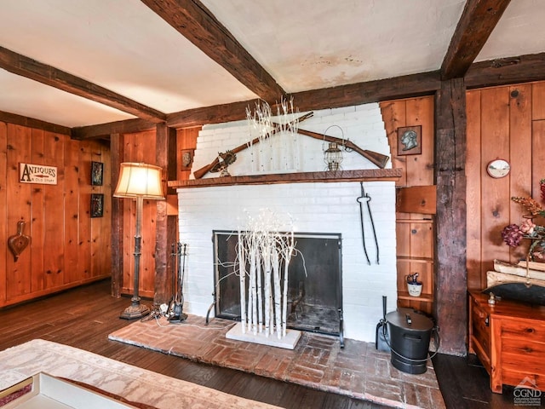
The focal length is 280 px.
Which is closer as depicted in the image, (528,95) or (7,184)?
(528,95)

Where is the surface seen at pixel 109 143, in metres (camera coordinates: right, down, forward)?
(-2.72, -1.02, 4.60)

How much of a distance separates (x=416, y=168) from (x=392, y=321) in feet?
4.35

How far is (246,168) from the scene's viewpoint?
2990mm

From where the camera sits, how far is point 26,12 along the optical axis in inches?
61.1

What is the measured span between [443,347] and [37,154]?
500 centimetres

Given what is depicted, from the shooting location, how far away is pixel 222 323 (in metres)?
2.80

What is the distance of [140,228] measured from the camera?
326 cm

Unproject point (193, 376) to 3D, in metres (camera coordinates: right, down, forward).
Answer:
(-0.57, 1.25, 2.00)

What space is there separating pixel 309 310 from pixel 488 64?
8.38ft

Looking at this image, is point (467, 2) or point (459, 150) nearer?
point (467, 2)

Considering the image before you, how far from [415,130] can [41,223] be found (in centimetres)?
457

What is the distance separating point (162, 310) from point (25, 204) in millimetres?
2288

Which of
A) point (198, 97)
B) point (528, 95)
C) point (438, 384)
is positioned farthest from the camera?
point (198, 97)

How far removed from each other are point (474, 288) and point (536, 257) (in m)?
0.48

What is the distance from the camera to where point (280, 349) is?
228 cm

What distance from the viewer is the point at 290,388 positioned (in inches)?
73.4

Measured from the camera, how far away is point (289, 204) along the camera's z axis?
2652mm

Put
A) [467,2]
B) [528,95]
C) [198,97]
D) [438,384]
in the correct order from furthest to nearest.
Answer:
[198,97]
[528,95]
[438,384]
[467,2]

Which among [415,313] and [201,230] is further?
[201,230]

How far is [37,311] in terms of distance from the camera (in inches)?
126

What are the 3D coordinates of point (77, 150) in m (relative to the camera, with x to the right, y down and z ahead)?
(-2.89, -0.80, 4.08)

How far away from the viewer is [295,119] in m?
2.75
